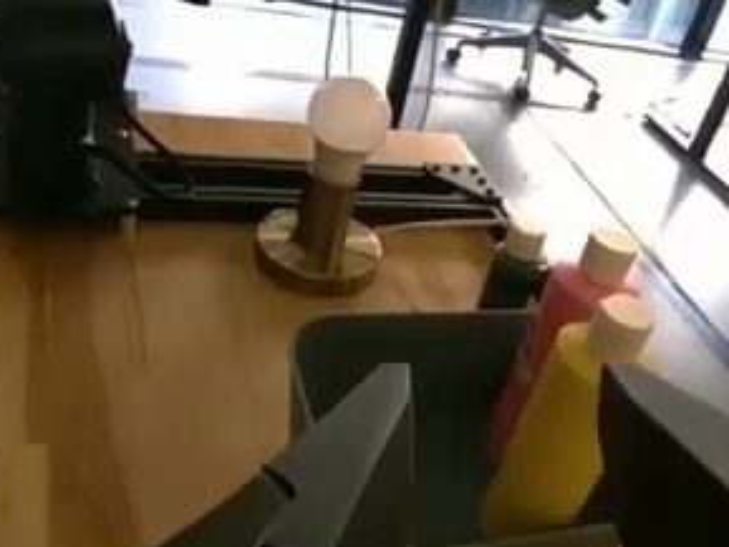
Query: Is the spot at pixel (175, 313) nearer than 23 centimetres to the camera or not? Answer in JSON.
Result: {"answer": false}
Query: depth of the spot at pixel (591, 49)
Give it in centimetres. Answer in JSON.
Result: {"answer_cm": 403.0}
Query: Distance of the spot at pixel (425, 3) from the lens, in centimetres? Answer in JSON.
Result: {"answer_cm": 252.0}
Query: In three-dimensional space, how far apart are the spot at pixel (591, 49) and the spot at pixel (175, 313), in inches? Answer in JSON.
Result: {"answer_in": 152.7}
